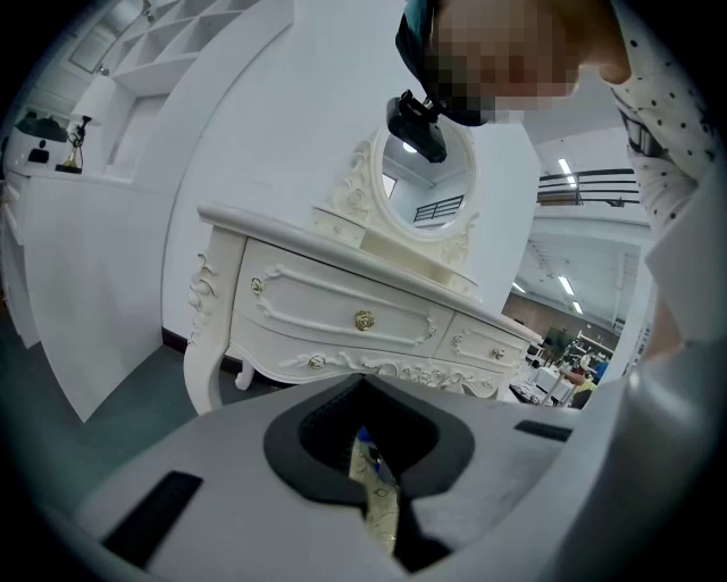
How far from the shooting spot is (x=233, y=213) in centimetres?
18.5

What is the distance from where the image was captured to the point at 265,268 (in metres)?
0.213

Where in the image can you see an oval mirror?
[422,189]

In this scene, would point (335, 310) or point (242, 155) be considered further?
point (242, 155)

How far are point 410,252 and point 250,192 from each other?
63.5 centimetres

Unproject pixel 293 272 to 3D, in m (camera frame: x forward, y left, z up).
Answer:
(0.218, 0.089, 0.026)

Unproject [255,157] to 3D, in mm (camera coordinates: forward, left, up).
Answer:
(492, 403, 510)

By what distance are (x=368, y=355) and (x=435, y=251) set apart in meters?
0.582

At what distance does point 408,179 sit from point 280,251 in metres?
0.679

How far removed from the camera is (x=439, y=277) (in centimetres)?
65.4

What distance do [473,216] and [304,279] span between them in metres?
0.837

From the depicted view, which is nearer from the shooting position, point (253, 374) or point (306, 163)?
point (306, 163)

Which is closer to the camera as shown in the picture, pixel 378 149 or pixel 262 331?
pixel 262 331

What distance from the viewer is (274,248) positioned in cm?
21.0

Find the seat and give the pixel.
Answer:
(379,500)

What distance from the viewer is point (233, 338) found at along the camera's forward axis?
0.826ft

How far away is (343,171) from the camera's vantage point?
0.569 metres

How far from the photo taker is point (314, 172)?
555 millimetres

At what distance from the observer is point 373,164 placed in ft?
1.794
